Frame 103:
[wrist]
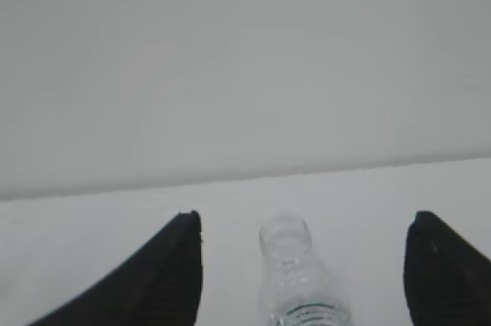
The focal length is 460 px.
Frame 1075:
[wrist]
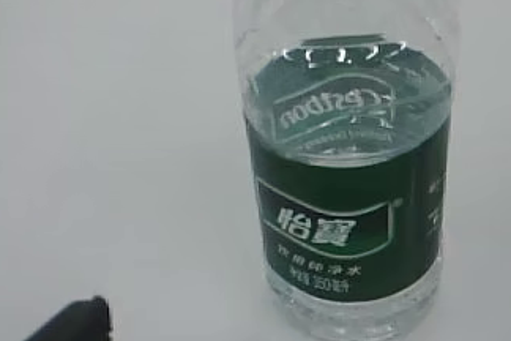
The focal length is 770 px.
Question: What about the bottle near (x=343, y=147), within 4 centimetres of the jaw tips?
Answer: No

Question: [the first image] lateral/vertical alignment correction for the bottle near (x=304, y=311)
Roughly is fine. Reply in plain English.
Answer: Approximately 0 centimetres to the right and 14 centimetres down.

